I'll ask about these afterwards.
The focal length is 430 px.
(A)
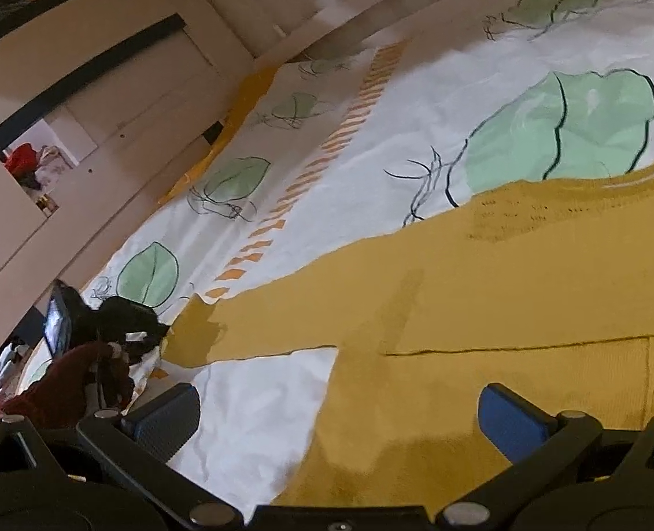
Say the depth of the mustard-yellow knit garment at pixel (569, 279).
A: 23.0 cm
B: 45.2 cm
A

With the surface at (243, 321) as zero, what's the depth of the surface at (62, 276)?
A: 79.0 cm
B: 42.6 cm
B

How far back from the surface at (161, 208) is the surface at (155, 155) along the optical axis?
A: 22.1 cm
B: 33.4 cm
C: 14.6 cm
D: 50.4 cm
A

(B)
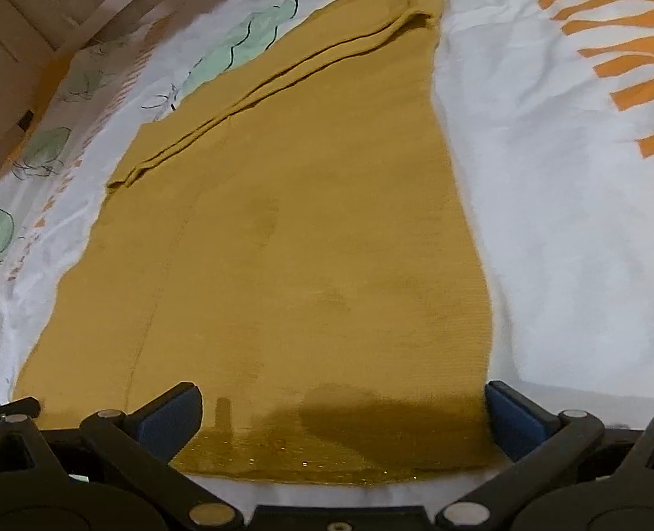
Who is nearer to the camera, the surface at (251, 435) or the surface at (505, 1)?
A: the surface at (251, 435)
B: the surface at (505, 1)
A

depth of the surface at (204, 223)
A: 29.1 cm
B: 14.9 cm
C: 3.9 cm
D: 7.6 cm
A

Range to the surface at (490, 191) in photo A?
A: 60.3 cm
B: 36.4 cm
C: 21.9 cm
B

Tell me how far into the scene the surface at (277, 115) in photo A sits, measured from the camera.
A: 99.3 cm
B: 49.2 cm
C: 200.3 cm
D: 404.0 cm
A

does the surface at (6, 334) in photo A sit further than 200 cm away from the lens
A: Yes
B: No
B

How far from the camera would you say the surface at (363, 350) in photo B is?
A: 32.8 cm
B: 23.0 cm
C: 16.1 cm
C

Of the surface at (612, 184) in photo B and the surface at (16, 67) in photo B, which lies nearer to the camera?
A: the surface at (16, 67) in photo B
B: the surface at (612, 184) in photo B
B

